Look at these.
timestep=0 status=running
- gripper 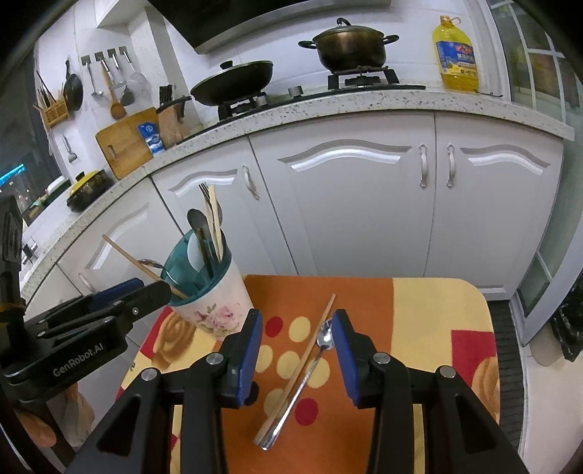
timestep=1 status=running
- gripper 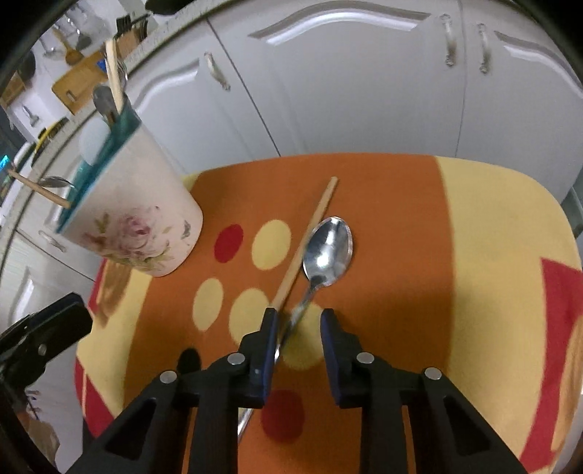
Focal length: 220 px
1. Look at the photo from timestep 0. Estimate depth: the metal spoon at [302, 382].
248 mm
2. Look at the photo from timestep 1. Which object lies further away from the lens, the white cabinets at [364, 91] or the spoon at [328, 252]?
The white cabinets
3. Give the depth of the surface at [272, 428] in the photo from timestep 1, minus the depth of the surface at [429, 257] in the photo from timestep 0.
-488 mm
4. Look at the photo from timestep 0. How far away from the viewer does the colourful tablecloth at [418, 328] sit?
255 mm
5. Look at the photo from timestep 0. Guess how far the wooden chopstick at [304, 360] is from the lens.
268 mm
